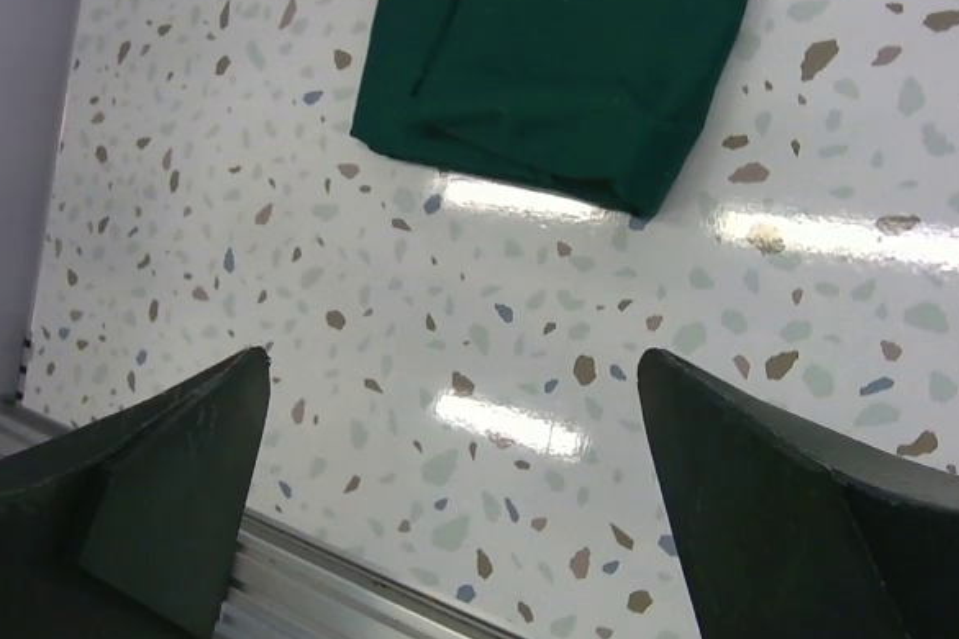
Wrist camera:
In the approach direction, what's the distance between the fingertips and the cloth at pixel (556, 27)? 12 inches.
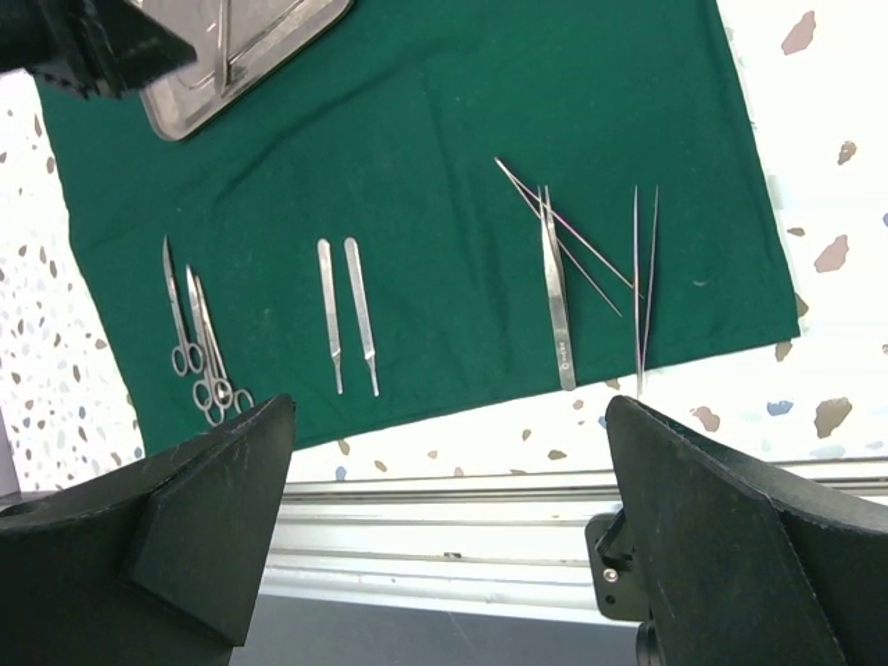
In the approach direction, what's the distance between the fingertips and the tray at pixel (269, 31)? 15 inches.
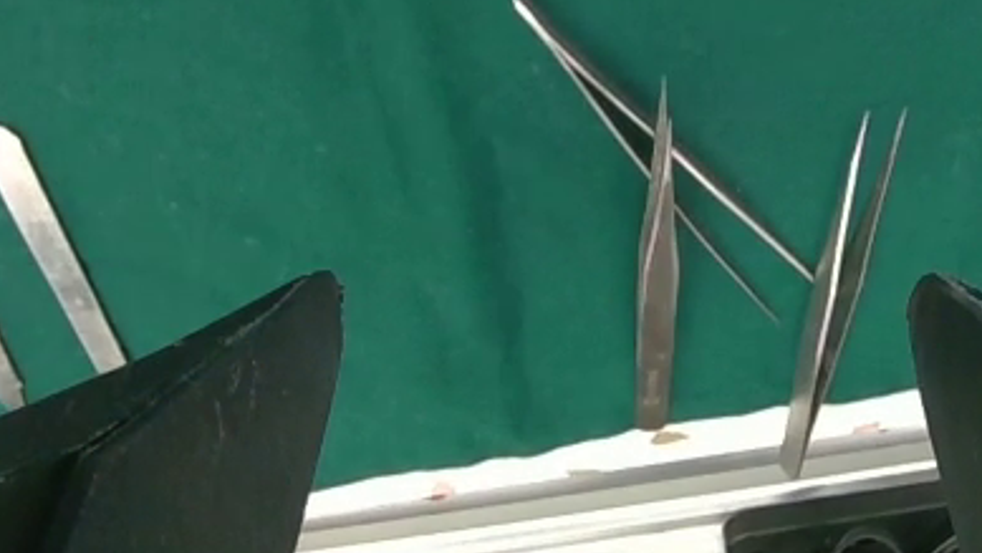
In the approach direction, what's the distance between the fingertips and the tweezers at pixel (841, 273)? 3 inches.
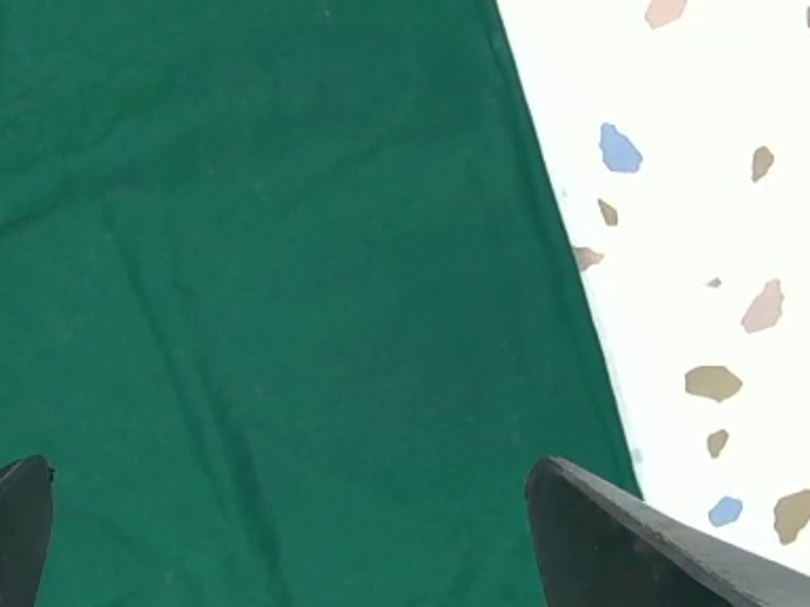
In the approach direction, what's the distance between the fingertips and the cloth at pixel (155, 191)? 8 inches.
